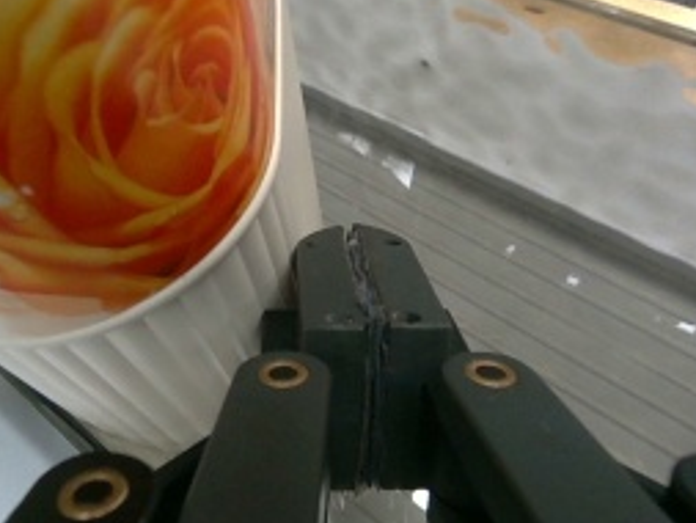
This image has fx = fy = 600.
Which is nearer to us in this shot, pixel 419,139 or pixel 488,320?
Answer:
Pixel 488,320
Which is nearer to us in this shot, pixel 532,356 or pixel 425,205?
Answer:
Pixel 532,356
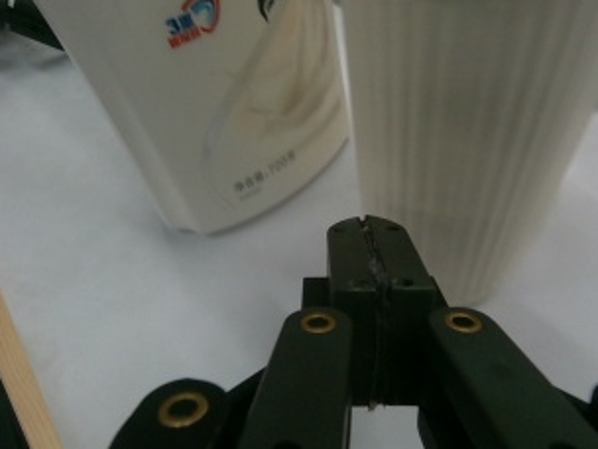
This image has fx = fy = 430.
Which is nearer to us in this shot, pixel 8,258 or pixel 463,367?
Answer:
Pixel 463,367
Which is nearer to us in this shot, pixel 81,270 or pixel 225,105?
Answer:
Pixel 225,105
